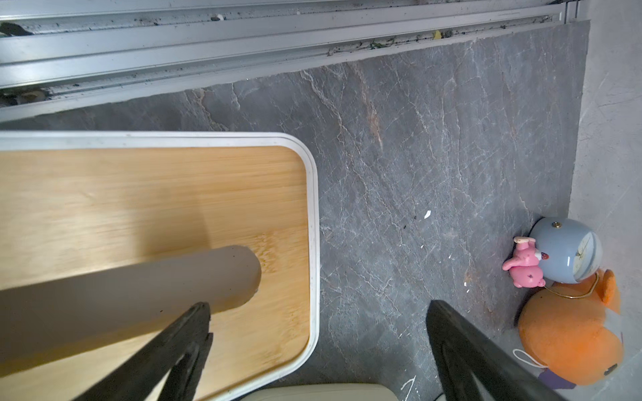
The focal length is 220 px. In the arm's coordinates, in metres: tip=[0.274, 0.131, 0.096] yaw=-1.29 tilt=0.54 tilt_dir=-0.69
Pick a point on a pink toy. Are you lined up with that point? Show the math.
Pink toy: pixel (522, 265)
Where the gripper would land: (295, 281)
Offset right in the image: about 0.345 m
Offset up in the image: about -0.082 m, ignoring height (the point only appears above the landing spot because of the viewpoint)
Image right, in the arm's axes = (cos(yaw), sin(yaw)) = (cos(-1.29), sin(-1.29)) = (0.277, -0.961)
Image up, in the arm's axes = (-sin(yaw), cos(yaw)) = (0.961, 0.277)
Move = offset right * image right + offset up * image up = 0.345 * (0.277, -0.961) + (-0.082) * (0.961, 0.277) = (0.017, -0.354) m
Goal = tip + move = (0.274, 0.131) + (0.017, -0.354) = (0.291, -0.223) m
Length of the move = sqrt(0.017^2 + (-0.354)^2) = 0.354 m
Lined up (within 0.02 m)? 0.354 >= 0.02, so no
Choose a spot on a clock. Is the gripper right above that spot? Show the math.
Clock: pixel (565, 238)
Where the gripper would land: (295, 281)
Offset right in the image: about 0.393 m
Offset up in the image: about -0.047 m, ignoring height (the point only appears above the landing spot because of the viewpoint)
Image right, in the arm's axes = (cos(yaw), sin(yaw)) = (cos(-1.29), sin(-1.29)) = (0.277, -0.961)
Image up, in the arm's axes = (-sin(yaw), cos(yaw)) = (0.961, 0.277)
Move = offset right * image right + offset up * image up = 0.393 * (0.277, -0.961) + (-0.047) * (0.961, 0.277) = (0.064, -0.391) m
Goal = tip + move = (0.274, 0.131) + (0.064, -0.391) = (0.338, -0.260) m
Length of the move = sqrt(0.064^2 + (-0.391)^2) = 0.396 m
Lined up (within 0.02 m)? 0.396 >= 0.02, so no
